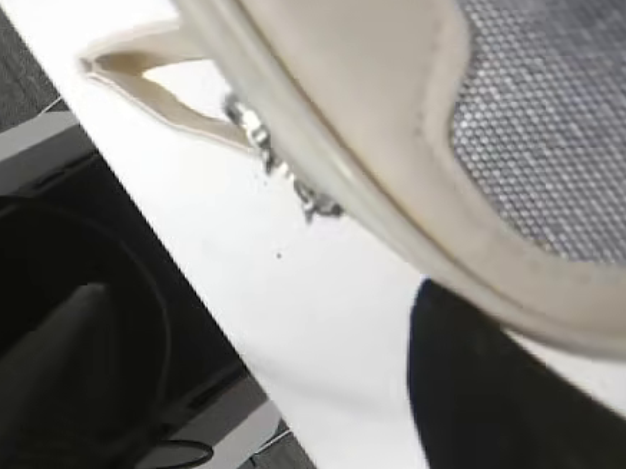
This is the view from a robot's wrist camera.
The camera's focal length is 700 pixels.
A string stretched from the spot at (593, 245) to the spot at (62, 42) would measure twenty centimetres.
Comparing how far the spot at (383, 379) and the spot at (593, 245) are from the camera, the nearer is the spot at (593, 245).
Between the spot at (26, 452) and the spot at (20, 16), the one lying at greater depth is the spot at (20, 16).
